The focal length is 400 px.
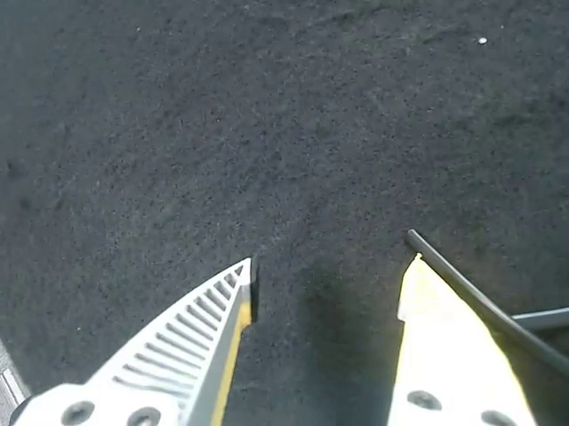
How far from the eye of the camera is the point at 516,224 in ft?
0.410

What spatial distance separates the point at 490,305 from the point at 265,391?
0.255 ft

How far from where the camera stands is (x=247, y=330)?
0.469 ft

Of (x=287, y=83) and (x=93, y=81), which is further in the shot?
(x=93, y=81)

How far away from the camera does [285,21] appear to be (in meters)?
0.154

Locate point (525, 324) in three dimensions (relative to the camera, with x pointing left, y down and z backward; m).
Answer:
(-0.074, 0.034, -0.120)

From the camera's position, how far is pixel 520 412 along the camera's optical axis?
70 millimetres

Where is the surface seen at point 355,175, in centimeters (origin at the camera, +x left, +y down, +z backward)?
(-2.8, -1.1, -14.0)

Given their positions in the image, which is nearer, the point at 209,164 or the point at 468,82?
the point at 468,82

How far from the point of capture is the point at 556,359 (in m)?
0.117

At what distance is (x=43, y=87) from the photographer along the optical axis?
181 mm

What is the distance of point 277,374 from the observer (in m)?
0.138

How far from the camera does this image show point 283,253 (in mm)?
143

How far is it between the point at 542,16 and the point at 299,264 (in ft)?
0.375

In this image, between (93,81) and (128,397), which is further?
(93,81)

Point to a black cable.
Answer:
[462, 288]

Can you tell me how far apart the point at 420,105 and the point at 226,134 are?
0.230ft

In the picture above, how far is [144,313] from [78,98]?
96 millimetres
